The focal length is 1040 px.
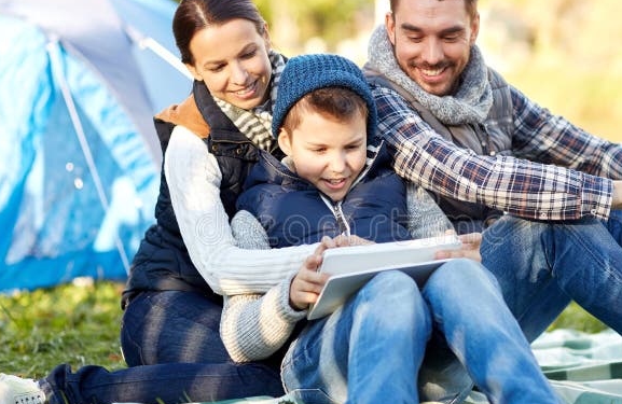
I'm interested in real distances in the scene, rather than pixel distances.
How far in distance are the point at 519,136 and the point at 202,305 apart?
1401 millimetres

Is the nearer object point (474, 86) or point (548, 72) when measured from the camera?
point (474, 86)

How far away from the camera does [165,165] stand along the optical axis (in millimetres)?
3333

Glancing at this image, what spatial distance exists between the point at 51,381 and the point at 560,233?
1.63 metres

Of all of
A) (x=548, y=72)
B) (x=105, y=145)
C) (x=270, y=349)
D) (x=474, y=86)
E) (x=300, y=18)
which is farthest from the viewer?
(x=300, y=18)

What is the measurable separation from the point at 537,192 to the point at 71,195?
3.65m

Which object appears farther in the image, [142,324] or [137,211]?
[137,211]

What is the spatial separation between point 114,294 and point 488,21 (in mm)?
26434

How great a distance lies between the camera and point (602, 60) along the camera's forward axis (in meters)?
27.5

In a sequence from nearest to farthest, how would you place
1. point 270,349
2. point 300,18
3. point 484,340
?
point 484,340 → point 270,349 → point 300,18

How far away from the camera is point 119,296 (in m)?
5.73

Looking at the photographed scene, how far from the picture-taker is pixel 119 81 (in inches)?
236

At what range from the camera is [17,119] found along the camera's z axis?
240 inches

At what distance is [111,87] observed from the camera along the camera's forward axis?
19.5 feet

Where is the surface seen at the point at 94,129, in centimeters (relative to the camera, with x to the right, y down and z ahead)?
(-125, -42, 607)

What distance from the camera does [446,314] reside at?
263cm

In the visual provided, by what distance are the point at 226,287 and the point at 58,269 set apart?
3.32 metres

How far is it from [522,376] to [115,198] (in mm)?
4027

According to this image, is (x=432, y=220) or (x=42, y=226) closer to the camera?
(x=432, y=220)

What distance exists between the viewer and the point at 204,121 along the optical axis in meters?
3.32

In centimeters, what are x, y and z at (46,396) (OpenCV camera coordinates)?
(-79, 59, 316)

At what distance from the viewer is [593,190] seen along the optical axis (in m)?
3.13

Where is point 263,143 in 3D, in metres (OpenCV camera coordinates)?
(-0.15, -0.19, 3.33)
